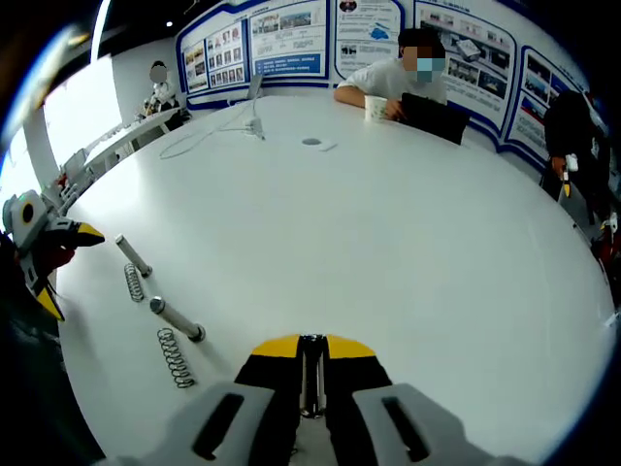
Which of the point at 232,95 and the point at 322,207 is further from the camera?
the point at 232,95

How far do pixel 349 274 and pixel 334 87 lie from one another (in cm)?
223.4

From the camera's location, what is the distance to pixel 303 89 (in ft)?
6.20

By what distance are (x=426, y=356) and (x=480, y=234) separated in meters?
0.20

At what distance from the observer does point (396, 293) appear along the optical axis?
0.17 m

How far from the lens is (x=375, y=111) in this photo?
505 millimetres

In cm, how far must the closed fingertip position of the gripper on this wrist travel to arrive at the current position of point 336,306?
3.9

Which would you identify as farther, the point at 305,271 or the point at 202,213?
the point at 202,213

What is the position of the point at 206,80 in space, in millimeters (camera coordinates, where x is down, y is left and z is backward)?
(-2836, 1915, -2416)

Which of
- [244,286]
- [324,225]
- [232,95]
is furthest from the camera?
[232,95]

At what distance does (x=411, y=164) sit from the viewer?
343 millimetres

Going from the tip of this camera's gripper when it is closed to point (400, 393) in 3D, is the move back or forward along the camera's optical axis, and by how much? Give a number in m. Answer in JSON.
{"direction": "back", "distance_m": 0.077}

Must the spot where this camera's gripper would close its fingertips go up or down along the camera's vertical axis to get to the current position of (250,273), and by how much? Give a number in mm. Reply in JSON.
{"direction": "up", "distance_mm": 31}

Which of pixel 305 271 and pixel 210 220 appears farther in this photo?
pixel 210 220

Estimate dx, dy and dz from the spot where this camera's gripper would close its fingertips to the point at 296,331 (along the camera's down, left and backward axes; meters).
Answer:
(0.009, 0.018, -0.020)

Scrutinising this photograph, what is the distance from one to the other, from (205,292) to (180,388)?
9.3 centimetres

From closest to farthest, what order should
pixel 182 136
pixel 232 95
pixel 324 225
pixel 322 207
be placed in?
pixel 324 225, pixel 322 207, pixel 182 136, pixel 232 95

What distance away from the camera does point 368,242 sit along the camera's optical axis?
0.684ft

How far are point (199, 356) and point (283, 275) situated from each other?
10.5 cm

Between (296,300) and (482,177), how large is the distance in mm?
501

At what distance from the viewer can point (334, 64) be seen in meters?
1.50

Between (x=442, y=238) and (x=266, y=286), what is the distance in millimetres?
206

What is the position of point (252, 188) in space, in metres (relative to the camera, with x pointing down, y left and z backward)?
(-0.072, 0.086, -0.274)

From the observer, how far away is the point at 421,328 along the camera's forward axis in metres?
0.14

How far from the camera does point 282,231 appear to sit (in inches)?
8.56

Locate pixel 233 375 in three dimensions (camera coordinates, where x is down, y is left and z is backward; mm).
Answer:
(100, 60, -119)

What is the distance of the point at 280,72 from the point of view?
5.999ft
